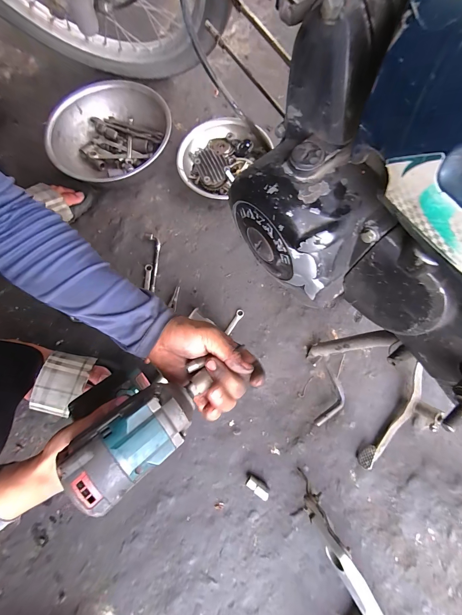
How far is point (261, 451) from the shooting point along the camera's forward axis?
48.0 cm

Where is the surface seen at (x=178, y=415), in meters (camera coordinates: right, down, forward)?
(-0.048, 0.100, 0.244)

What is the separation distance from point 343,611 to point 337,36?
2.285ft

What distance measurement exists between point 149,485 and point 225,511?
0.457 ft

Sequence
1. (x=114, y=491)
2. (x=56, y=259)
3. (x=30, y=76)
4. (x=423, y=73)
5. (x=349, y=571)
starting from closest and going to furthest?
(x=423, y=73) → (x=114, y=491) → (x=56, y=259) → (x=349, y=571) → (x=30, y=76)

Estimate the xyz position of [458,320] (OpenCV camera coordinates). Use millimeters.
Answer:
(163, 9, 191)

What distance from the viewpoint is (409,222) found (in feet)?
0.493

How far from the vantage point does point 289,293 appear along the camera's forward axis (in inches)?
21.54

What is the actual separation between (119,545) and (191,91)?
3.228 feet

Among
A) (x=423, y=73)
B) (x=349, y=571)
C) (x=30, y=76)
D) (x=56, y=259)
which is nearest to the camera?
(x=423, y=73)

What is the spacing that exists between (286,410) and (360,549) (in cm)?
24.2

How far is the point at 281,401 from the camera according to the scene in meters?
0.506

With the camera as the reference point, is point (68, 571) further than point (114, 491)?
Yes

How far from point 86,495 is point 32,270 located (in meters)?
0.236

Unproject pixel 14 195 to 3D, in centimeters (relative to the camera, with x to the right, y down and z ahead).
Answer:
(-23.5, -12.2, 28.8)

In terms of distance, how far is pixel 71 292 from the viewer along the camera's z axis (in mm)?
305

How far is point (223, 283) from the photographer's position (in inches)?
21.94

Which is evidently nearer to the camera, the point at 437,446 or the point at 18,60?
the point at 437,446

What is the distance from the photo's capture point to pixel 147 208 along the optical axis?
2.019 feet

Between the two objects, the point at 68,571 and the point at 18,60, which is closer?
the point at 68,571

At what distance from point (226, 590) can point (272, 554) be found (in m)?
0.092

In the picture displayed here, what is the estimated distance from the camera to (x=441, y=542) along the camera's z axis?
43.6 cm

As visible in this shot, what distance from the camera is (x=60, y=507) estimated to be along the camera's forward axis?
46.3 centimetres
